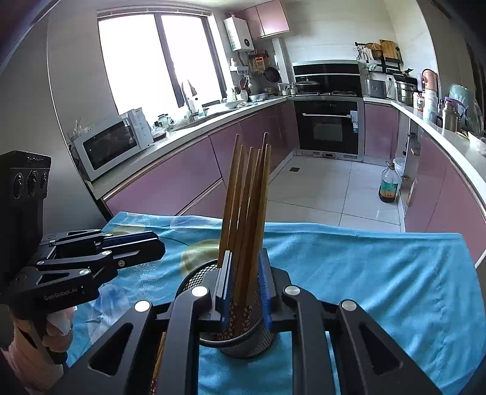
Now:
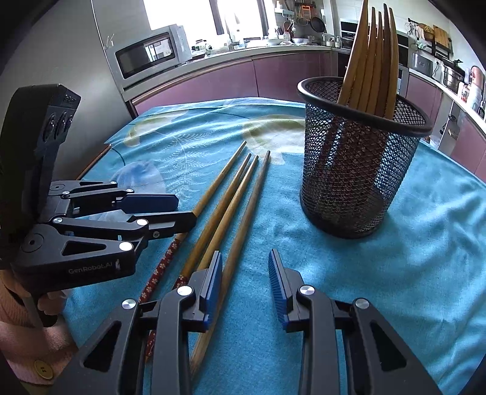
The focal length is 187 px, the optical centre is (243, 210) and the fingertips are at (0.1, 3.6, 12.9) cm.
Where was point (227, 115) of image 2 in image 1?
[172, 241]
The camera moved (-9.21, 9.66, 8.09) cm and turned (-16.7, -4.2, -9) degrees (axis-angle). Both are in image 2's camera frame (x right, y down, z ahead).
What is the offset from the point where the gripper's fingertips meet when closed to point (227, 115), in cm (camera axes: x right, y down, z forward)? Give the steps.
Same point in image 1: (172, 241)
Lens distortion: too large to triangulate
Depth by eye: about 28.7 cm
Right of the camera: about -2.7 cm
Down from the camera: about -16.0 cm
Offset = (right, down, depth) - fingertips = (-2.7, -16.0, 28.7) - (0.1, 3.6, 12.9) = (-2.8, -19.6, 15.8) cm
Would the fingertips close on that exact spot? no
